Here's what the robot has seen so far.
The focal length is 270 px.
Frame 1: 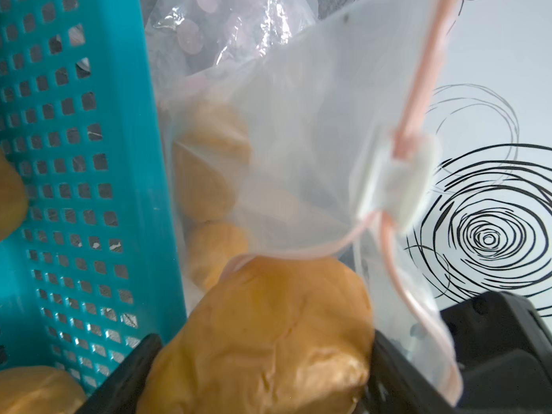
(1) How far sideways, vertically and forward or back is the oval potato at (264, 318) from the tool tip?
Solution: 0.2 centimetres to the right, 2.4 centimetres up, 1.2 centimetres back.
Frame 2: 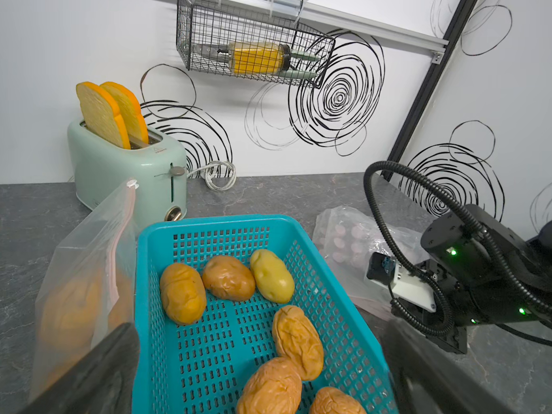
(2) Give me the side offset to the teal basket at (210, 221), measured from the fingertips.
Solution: 7.8 centimetres to the left.
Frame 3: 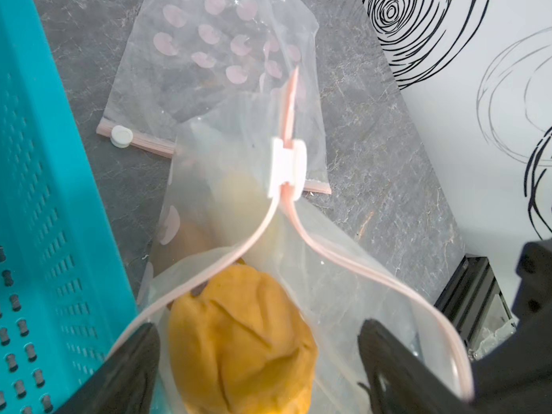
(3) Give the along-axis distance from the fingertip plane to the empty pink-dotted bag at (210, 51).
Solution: 26.7 centimetres.
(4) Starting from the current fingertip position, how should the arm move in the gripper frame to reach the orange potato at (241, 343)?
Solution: 0.6 centimetres to the left, 0.9 centimetres down, 0.5 centimetres forward.
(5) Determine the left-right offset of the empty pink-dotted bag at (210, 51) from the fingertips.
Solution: 5.3 centimetres to the left.
